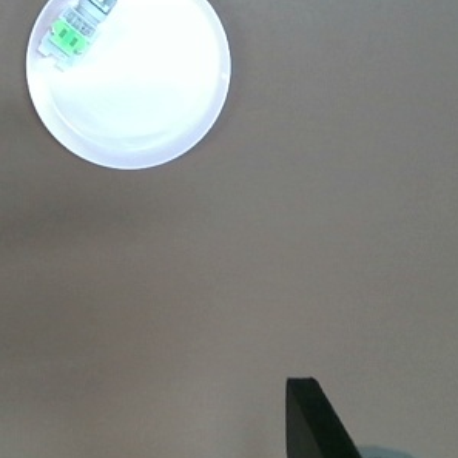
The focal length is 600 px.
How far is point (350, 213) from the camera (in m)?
0.592
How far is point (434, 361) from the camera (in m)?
0.634
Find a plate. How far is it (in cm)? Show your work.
Pixel: (141, 97)
Endpoints: (26, 66), (230, 66)
Size in pixels = 230 - 26 = 204 px
True size ≈ 18.4 cm
Depth = focal length × true size / size in pixels = 600 × 18.4 / 204 = 54.1 cm
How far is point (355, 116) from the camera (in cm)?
56.9
